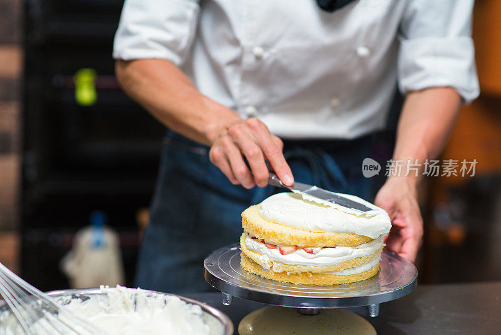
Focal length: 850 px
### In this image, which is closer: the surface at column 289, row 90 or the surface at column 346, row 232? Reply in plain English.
The surface at column 346, row 232, by the look of it.

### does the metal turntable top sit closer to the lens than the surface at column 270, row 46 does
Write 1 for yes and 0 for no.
1

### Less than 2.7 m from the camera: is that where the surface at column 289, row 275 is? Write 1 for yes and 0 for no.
1

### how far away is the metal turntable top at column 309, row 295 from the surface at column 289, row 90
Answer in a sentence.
I get 0.62 m.

